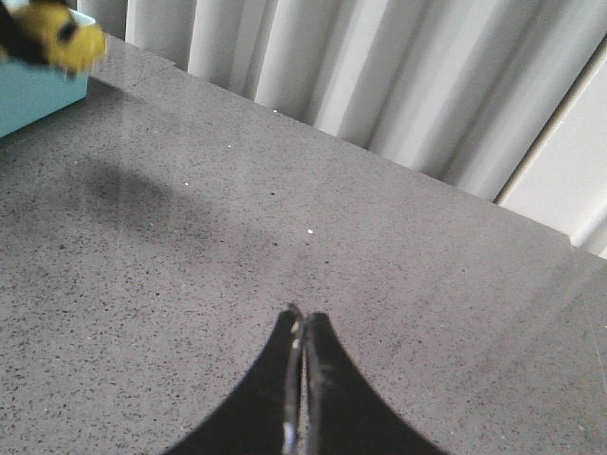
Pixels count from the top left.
**Question:** Judging from the image, how far is the surface at (481, 232) from the surface at (234, 330)?
**Answer:** roughly 388 millimeters

**Question:** Depth check: which is nearer the camera, the surface at (234, 330) or the surface at (429, 243)?
**Answer:** the surface at (234, 330)

**Question:** Camera-to-surface at (464, 349) range?
**Answer:** roughly 468 millimeters

